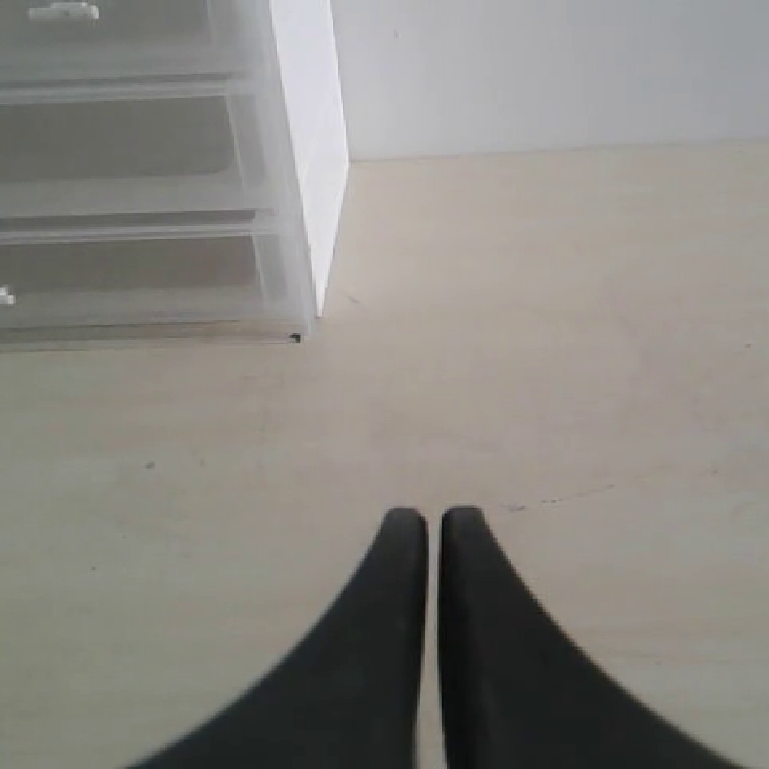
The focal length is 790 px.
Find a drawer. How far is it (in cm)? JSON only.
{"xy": [188, 152], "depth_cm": 41.1}
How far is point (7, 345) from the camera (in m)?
0.46
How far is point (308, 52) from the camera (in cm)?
47.0
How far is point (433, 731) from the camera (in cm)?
26.7
